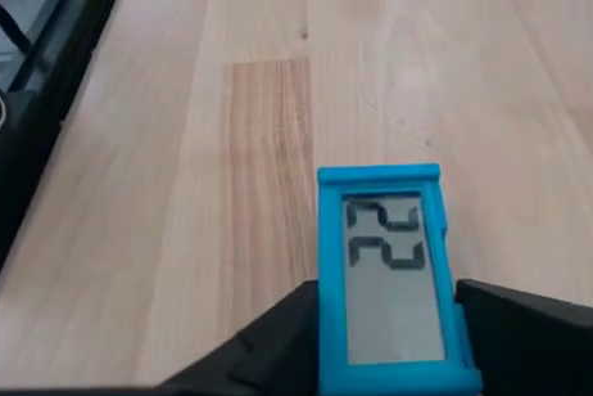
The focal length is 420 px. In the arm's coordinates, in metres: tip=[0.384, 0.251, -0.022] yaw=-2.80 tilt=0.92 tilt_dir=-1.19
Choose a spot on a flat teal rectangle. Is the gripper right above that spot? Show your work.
Flat teal rectangle: pixel (386, 283)
Spot straight below the gripper: (395, 301)
Error right in the picture ~ -0.003 m
Error up in the picture ~ 0.000 m
Picture right, in the arm's axes = (cos(yaw), sin(yaw)) = (cos(-2.80), sin(-2.80)) = (-0.942, -0.335)
Picture up, in the arm's axes = (-sin(yaw), cos(yaw)) = (0.335, -0.942)
Move = error right * picture right + error up * picture up = -0.003 * (-0.942, -0.335) + 0.000 * (0.335, -0.942) = (0.003, 0.001) m
Target = tip + move = (0.384, 0.251) + (0.003, 0.001) = (0.387, 0.252) m
Length of the move = sqrt(0.003**2 + 0.001**2) = 0.003 m
Lined up (within 0.02 m)? 0.003 < 0.02, so yes
